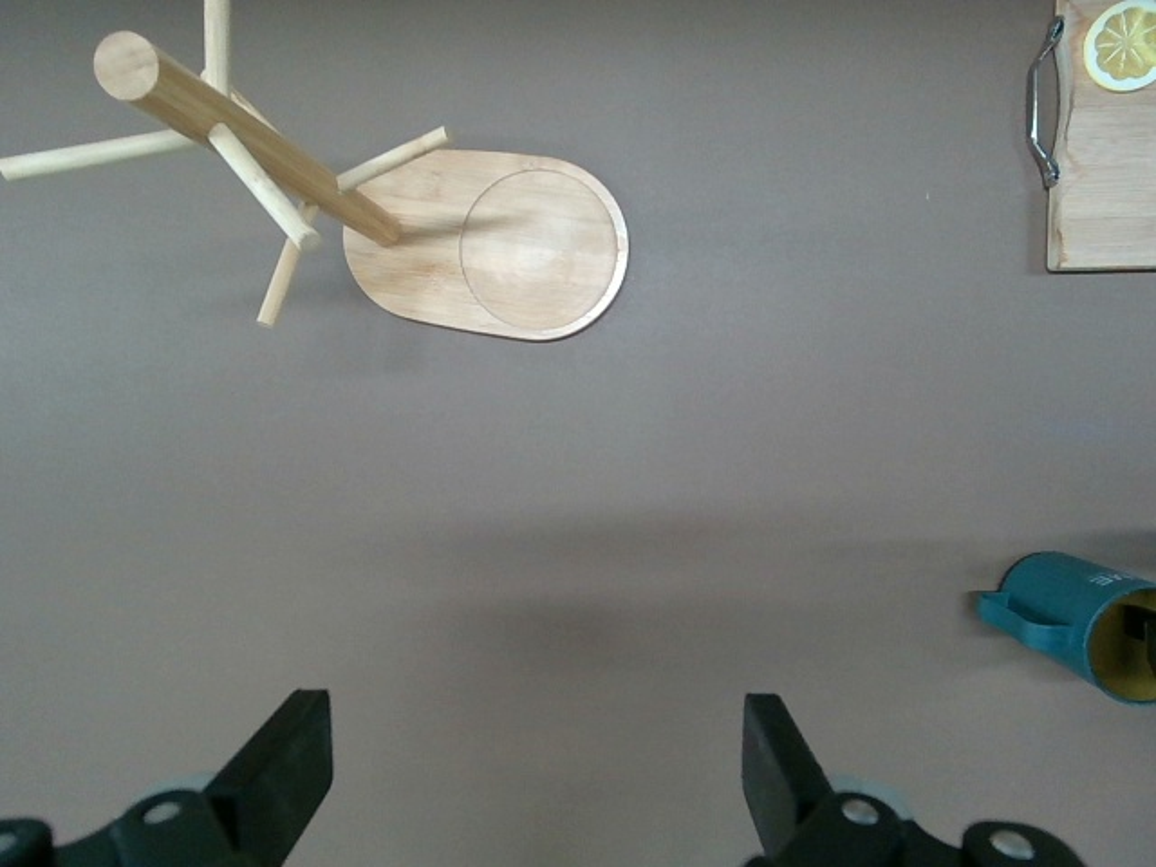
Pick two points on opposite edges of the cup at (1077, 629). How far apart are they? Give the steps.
True size ≈ 7.1 cm
Endpoints: (1058, 662), (1112, 570)
Size in pixels = √((1112 - 1058)² + (662 - 570)²) = 107 px
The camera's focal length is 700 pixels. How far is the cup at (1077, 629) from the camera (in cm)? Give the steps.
Distance = focal length · true size / size in pixels = 700 · 7.1 / 107 = 46.4 cm
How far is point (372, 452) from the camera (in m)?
0.558
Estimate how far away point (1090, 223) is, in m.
0.492
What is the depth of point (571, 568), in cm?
55.7
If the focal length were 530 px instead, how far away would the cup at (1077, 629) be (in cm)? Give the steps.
Distance = focal length · true size / size in pixels = 530 · 7.1 / 107 = 35.2 cm
